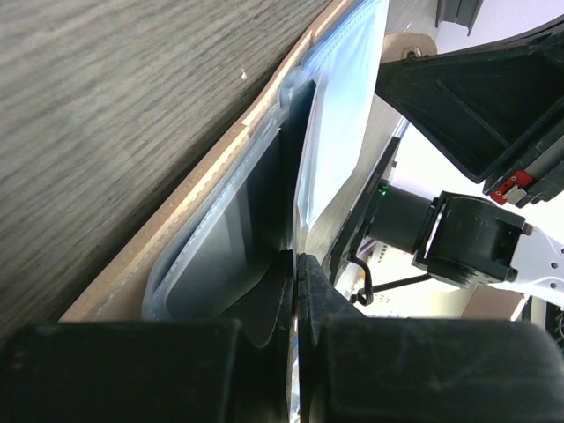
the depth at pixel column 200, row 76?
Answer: 7.6 cm
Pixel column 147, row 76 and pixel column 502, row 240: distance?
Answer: 37.1 cm
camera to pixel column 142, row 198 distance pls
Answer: 7.4 cm
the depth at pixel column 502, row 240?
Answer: 34.9 cm
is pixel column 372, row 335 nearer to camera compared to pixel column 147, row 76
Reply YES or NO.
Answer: YES
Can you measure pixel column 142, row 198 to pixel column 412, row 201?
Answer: 35.9 cm
